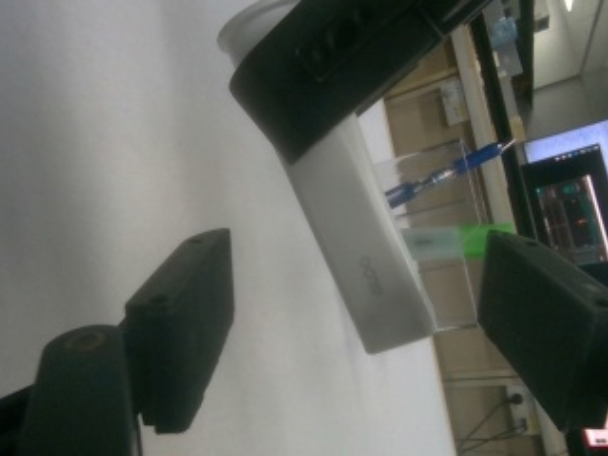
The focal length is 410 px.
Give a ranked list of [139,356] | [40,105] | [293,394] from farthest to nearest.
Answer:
[293,394]
[40,105]
[139,356]

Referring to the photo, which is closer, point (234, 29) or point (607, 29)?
point (234, 29)

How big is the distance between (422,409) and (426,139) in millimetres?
1514

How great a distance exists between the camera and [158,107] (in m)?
0.18

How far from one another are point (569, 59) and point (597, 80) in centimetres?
32.2

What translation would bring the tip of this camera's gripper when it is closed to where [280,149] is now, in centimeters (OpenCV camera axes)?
(-1.8, -2.4, -1.8)

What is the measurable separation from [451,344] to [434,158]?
1589mm

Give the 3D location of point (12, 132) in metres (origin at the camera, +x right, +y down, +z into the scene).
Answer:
(-0.087, -0.029, 0.125)

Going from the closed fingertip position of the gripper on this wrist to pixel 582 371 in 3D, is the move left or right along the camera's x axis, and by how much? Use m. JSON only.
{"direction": "right", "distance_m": 0.034}

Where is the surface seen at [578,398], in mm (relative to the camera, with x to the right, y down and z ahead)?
(47, 29, 69)

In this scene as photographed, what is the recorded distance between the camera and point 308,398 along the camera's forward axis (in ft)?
0.76

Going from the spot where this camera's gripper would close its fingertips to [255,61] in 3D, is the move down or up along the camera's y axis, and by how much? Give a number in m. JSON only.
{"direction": "up", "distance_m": 0.041}

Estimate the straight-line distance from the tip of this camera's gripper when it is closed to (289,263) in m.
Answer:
0.14

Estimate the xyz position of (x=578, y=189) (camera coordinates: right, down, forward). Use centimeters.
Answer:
(136.6, -19.4, 199.4)

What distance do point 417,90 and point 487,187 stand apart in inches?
20.55

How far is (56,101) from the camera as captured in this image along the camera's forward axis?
0.14 m

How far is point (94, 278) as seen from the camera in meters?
0.14

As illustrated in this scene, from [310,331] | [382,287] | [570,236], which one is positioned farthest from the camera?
[570,236]

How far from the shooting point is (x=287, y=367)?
0.22m

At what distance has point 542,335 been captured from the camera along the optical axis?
7.7 centimetres

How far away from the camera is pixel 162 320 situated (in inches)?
2.55

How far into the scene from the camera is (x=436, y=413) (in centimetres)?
43.2

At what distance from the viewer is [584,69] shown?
12.053 ft

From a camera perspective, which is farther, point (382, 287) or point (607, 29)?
point (607, 29)

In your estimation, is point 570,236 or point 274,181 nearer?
point 274,181

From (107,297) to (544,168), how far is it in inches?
92.58

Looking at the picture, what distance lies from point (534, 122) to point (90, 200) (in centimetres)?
448.4
